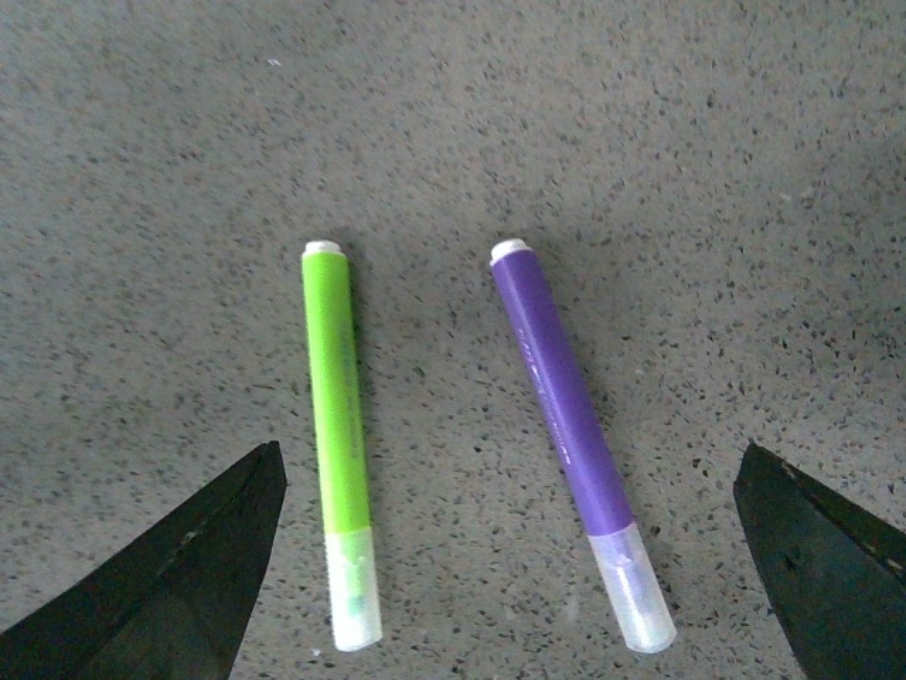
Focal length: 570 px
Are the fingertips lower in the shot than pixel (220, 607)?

no

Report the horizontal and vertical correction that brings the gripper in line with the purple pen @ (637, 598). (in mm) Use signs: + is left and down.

-45, 75

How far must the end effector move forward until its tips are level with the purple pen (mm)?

28

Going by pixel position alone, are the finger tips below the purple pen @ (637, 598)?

no

